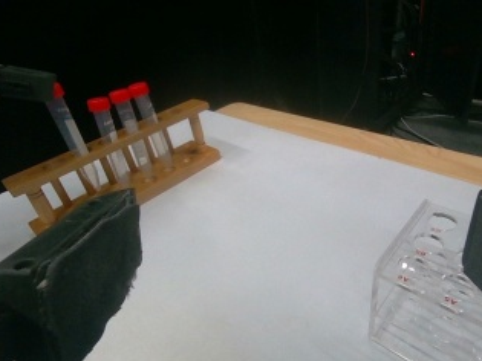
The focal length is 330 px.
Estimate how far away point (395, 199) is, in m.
0.35
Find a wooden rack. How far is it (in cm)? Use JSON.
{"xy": [195, 155], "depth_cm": 47.1}
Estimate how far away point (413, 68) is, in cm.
189.9
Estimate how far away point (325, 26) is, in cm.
141.7
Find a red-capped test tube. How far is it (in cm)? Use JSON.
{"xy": [138, 87], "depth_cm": 37.3}
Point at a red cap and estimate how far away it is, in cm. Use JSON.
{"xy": [97, 103], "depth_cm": 34.7}
